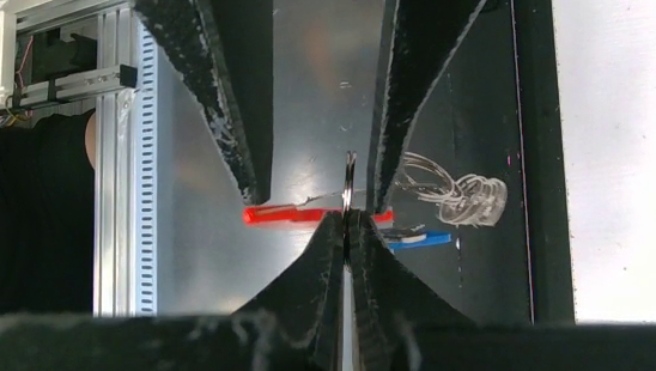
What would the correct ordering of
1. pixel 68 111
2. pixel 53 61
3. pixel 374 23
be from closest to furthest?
pixel 374 23, pixel 53 61, pixel 68 111

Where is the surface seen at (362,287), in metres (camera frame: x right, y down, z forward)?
(0.006, 0.017, 0.090)

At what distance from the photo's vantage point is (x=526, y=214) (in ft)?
1.506

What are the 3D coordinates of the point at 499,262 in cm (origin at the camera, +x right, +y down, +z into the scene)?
(15.8, 7.0, 47.0)

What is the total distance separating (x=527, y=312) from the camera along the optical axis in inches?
18.02

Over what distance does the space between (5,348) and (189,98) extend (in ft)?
2.176

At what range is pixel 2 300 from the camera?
0.908m

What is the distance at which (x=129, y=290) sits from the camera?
0.712 metres

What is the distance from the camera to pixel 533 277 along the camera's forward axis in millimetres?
456

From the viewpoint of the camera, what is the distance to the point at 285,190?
23.13 inches

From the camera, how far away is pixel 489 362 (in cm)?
3.1

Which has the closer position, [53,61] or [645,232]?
[645,232]

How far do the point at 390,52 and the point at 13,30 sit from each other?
0.911m

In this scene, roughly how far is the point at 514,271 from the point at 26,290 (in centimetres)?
84.2

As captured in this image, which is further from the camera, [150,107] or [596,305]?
[150,107]

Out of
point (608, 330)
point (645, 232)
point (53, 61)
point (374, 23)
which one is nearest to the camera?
point (608, 330)

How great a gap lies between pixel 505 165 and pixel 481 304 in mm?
130

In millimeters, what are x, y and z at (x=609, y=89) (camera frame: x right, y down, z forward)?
(241, -82, 424)

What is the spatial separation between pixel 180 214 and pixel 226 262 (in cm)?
9.4

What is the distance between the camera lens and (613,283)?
0.422 m

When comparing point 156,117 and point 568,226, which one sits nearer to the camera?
point 568,226

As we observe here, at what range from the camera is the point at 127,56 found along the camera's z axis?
2.372 feet

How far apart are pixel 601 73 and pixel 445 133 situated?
146mm
